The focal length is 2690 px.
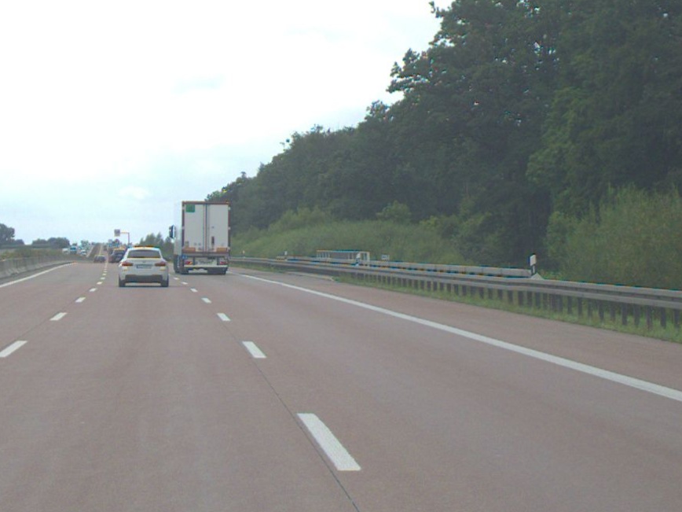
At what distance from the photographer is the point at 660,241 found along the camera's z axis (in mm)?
65219

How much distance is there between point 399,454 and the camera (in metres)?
19.2

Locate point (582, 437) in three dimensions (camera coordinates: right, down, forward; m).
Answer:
(1.90, 1.41, 21.27)

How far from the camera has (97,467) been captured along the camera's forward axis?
18067 mm

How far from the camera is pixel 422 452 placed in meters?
19.6

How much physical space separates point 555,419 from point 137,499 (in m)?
8.19

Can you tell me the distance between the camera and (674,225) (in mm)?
64914

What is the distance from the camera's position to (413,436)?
69.5 ft

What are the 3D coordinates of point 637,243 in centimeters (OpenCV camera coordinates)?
(728, -30, 6665)

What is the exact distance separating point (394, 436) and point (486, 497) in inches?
194

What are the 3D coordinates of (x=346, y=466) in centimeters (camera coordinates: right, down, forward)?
(3, 143, 1836)

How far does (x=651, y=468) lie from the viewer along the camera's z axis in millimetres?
18522

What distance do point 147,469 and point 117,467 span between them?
303mm

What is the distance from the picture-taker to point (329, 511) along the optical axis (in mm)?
15289

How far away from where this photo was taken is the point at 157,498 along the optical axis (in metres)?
16.1
